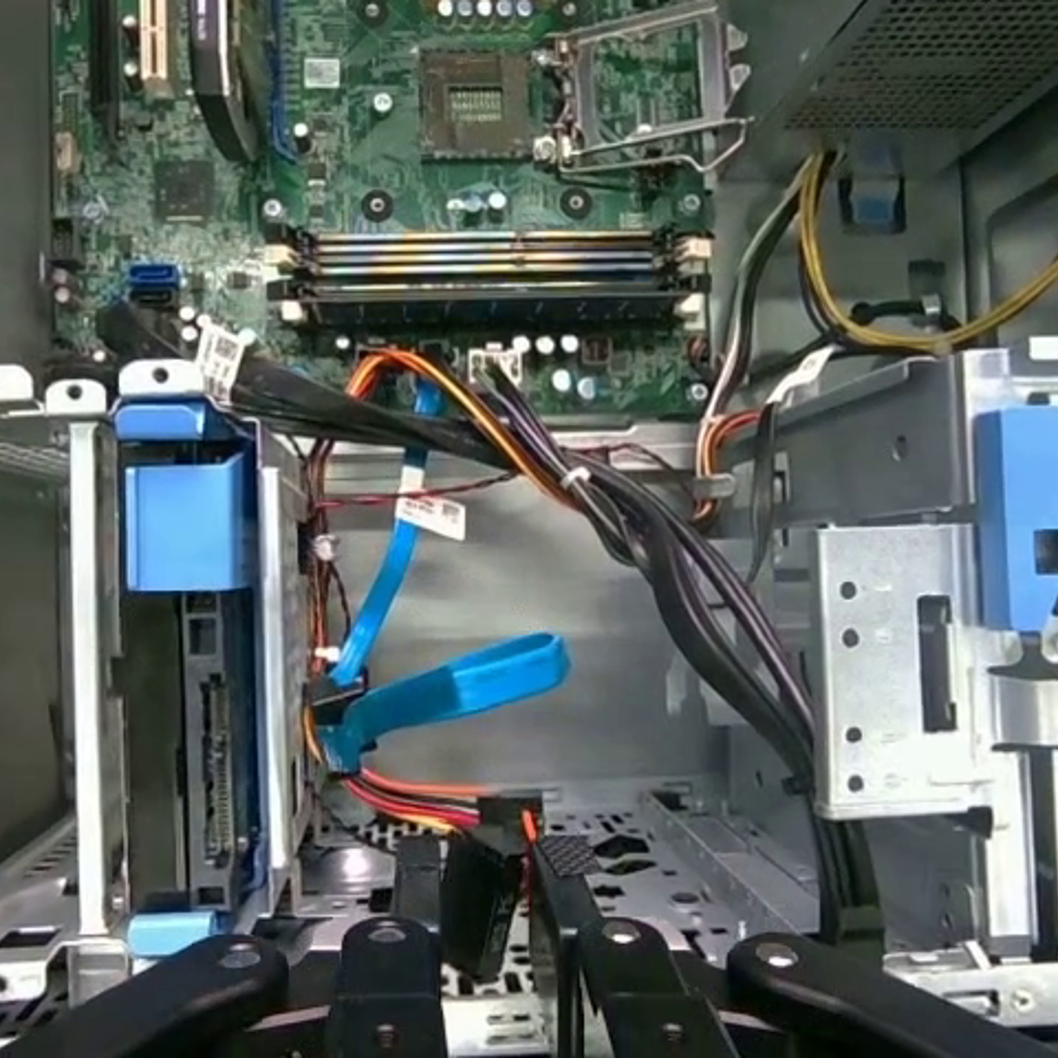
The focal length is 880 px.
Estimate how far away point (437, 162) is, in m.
0.327
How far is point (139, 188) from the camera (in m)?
0.323
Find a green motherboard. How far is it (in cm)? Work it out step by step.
Position in the image: (402, 111)
Edge pixels: (54, 208), (708, 208)
Span in pixels = 708 - 54 = 654 px
Physical span ≈ 24.4 cm
Depth = focal length × physical span / span in pixels = 880 × 24.4 / 654 = 32.8 cm
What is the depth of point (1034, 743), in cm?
17.7
